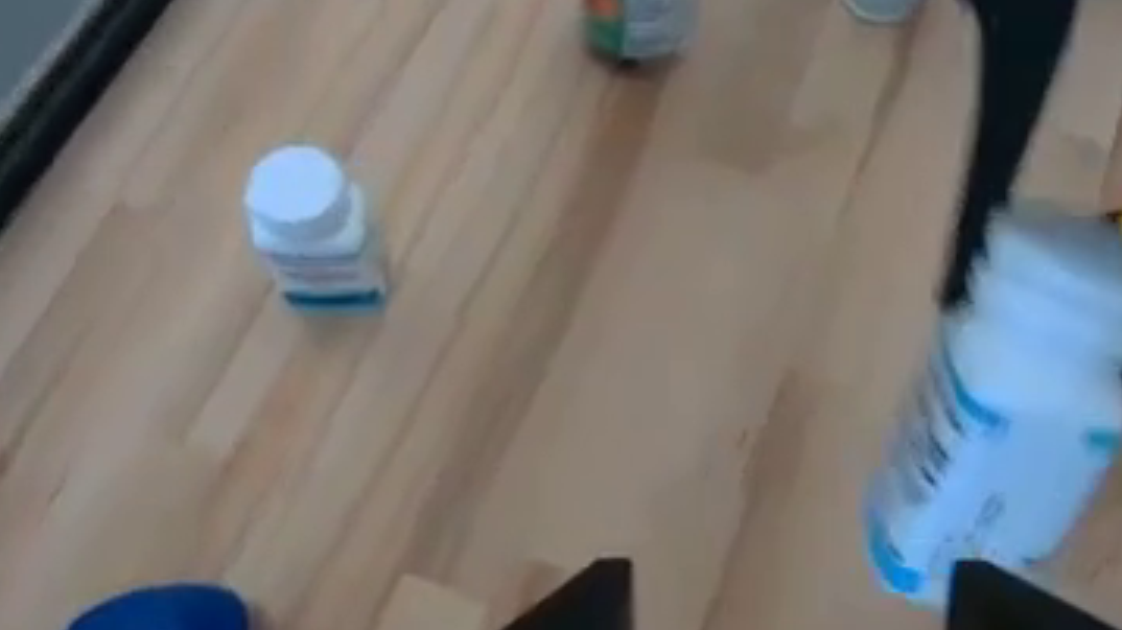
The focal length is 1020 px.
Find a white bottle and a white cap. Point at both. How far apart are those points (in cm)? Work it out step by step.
White bottle: at (1013, 418), depth: about 21.2 cm
White cap: at (299, 183), depth: about 43.0 cm
Offset in the image plane: about 26.0 cm
Depth offset = 43.0 - 21.2 = 21.8 cm
Straight-line distance = sqrt(offset in the image plane^2 + depth offset^2) = sqrt(26.0^2 + 21.8^2) = 33.9 cm
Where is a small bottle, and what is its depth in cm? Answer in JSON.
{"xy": [625, 20], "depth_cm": 53.5}
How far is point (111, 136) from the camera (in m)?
0.520
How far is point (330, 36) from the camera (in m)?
0.560
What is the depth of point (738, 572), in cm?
47.5
